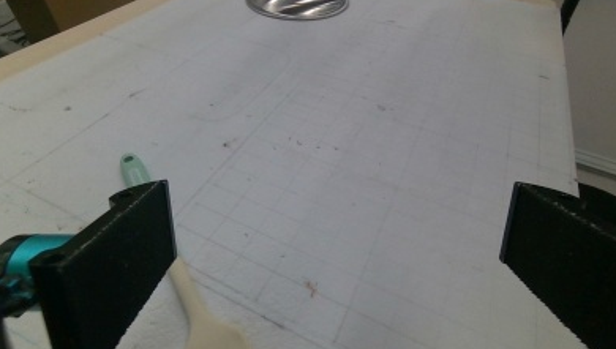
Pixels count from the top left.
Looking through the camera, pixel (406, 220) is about 23.2 cm away.
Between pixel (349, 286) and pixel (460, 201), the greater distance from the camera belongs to pixel (460, 201).
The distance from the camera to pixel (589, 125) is 133.6 cm.
